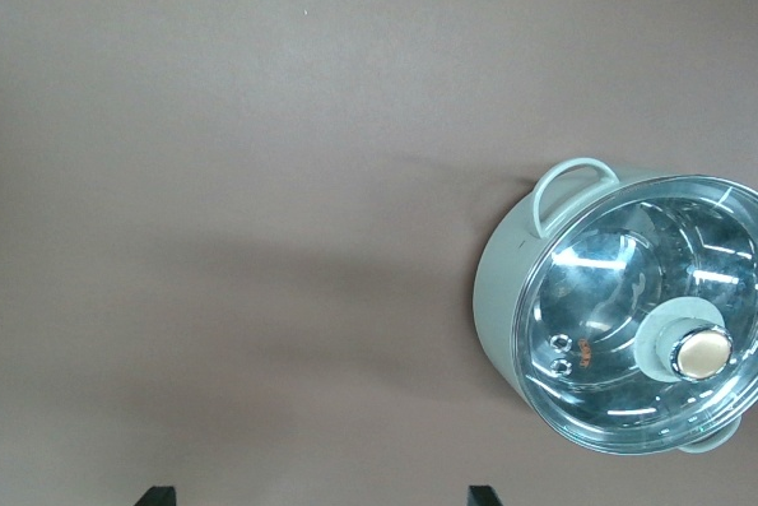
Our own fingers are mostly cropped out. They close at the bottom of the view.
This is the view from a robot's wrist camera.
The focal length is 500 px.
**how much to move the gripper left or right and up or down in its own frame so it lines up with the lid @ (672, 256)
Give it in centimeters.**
right 30.9 / up 8.6

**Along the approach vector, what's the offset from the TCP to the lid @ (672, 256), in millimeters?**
306

